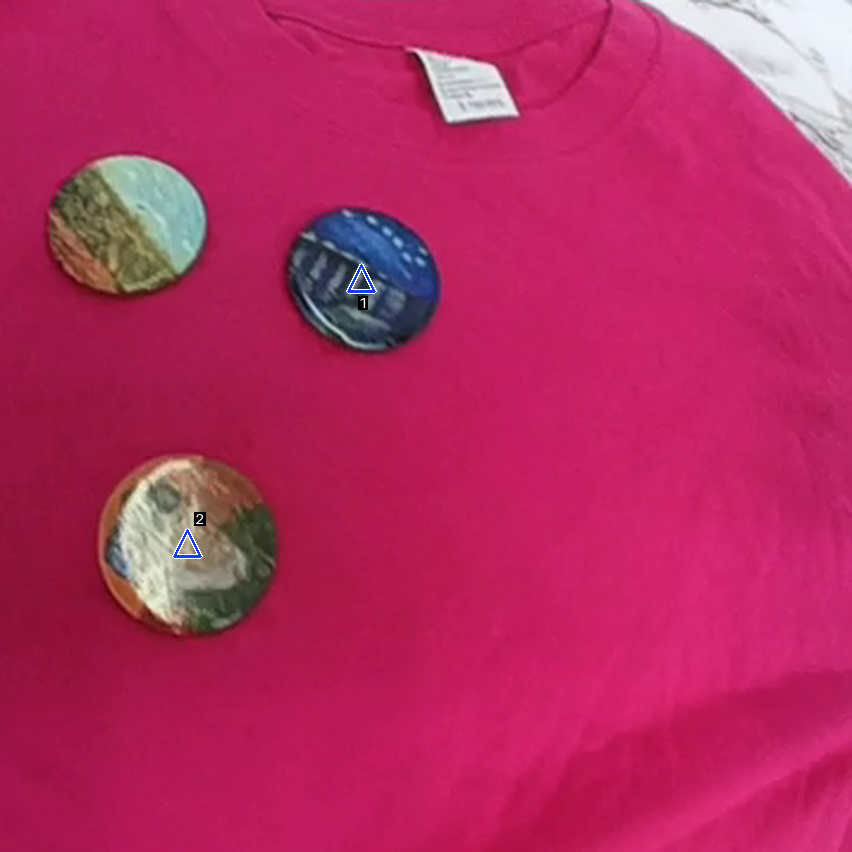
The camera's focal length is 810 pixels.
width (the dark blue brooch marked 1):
1.7 inches
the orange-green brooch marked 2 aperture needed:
1.7 inches
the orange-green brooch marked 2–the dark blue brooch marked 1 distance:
3.4 inches
